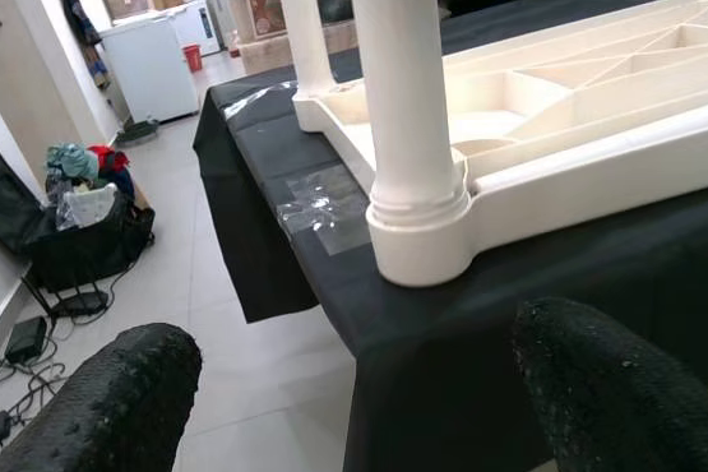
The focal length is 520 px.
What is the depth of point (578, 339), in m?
0.080
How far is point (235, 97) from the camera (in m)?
0.764
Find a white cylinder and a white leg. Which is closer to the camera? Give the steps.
White cylinder: pixel (300, 7), depth ≈ 50.5 cm
White leg: pixel (416, 216), depth ≈ 26.3 cm
Compare the depths: 26.3 < 50.5
Closer to the camera: white leg
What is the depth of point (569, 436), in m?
0.080
